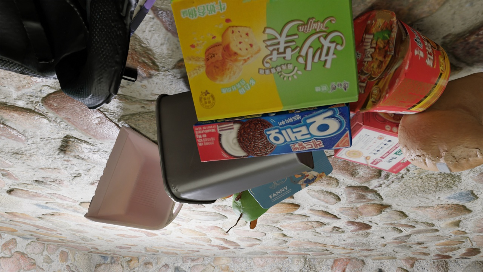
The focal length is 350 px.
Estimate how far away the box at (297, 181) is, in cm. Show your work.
Edges: (256, 200), (327, 157)
Physical size: about 17.1 cm
Size in the image = sqrt((327 - 256)^2 + (200 - 157)^2) = 83 px
Depth = focal length * physical size / size in the image = 350 * 17.1 / 83 = 72.1 cm
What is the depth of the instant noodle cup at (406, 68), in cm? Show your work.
Edges: (393, 11), (393, 113)
Physical size: about 14.2 cm
Size in the image = 113 - 11 = 102 px
Depth = focal length * physical size / size in the image = 350 * 14.2 / 102 = 48.7 cm
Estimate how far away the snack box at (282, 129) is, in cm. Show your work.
Edges: (196, 140), (350, 125)
Physical size: about 21.0 cm
Size in the image = sqrt((350 - 196)^2 + (140 - 125)^2) = 155 px
Depth = focal length * physical size / size in the image = 350 * 21.0 / 155 = 47.4 cm
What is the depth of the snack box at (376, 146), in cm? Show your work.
Edges: (334, 155), (404, 155)
Physical size: about 12.4 cm
Size in the image = 404 - 334 = 70 px
Depth = focal length * physical size / size in the image = 350 * 12.4 / 70 = 62.0 cm
